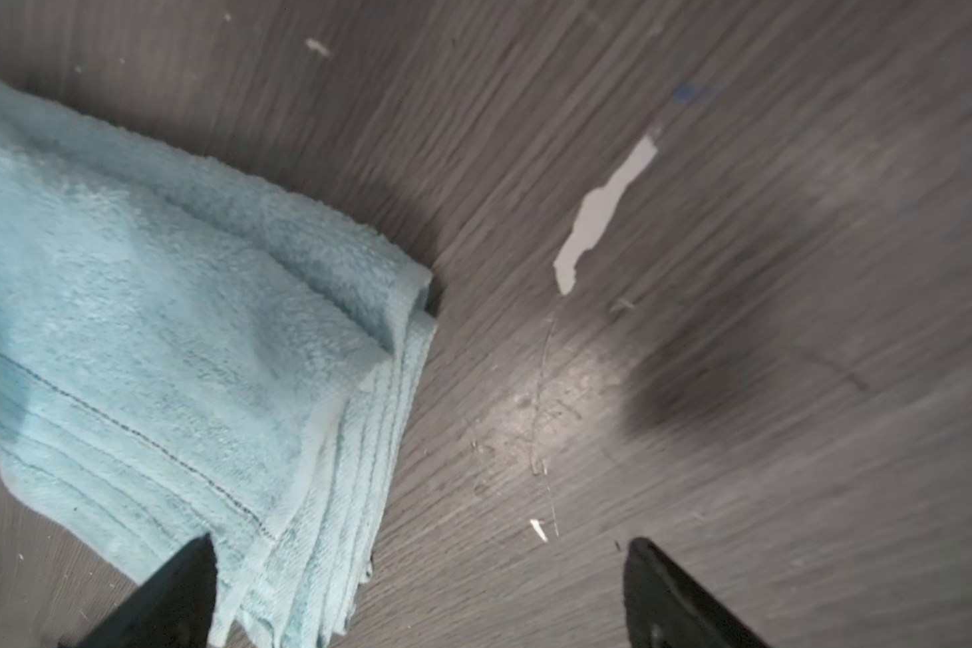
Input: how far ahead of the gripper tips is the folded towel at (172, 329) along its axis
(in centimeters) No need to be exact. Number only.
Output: 5
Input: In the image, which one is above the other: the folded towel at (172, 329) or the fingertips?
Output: the folded towel at (172, 329)
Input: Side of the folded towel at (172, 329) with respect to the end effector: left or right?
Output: left
